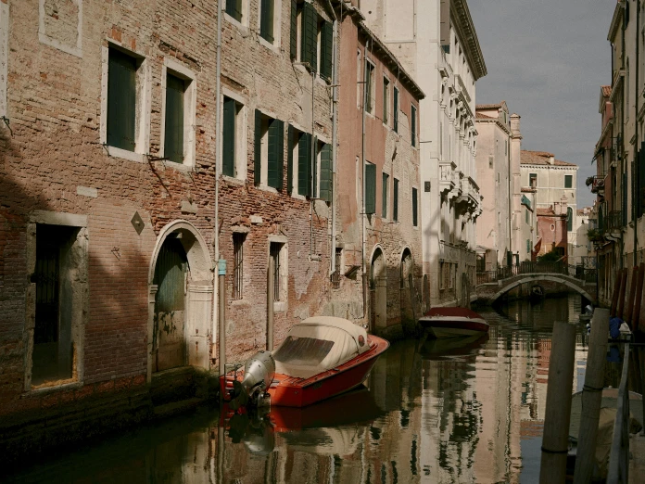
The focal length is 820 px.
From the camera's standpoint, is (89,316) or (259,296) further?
(259,296)

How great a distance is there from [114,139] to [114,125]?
18cm

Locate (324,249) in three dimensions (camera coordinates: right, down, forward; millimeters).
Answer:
(51, 171, 17705)

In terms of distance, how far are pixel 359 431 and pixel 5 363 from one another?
4.57 metres

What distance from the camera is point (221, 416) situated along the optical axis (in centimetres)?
1142

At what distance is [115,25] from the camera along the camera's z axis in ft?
33.5

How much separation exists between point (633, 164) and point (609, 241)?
10023 mm

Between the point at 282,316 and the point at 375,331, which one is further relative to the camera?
the point at 375,331

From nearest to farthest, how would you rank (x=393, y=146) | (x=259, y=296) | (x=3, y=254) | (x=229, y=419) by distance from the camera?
(x=3, y=254)
(x=229, y=419)
(x=259, y=296)
(x=393, y=146)

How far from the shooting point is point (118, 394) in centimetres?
1018

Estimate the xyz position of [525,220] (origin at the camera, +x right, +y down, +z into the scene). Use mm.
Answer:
(16103, -1724, 64368)

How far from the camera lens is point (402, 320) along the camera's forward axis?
82.2 feet

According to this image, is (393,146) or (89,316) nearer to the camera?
(89,316)

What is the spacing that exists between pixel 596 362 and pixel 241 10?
9365 mm

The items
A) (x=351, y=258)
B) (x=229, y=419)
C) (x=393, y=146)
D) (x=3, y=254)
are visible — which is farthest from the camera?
(x=393, y=146)

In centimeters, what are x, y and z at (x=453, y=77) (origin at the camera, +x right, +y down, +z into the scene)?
(538, -675, 3342)

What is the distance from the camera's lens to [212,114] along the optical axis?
493 inches

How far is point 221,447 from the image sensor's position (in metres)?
9.61

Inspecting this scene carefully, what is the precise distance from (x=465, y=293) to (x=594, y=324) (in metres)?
29.0

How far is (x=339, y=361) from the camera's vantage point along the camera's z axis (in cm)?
1283

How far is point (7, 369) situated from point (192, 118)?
4977 millimetres

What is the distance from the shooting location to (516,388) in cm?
1515

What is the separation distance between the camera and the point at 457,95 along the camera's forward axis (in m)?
34.2
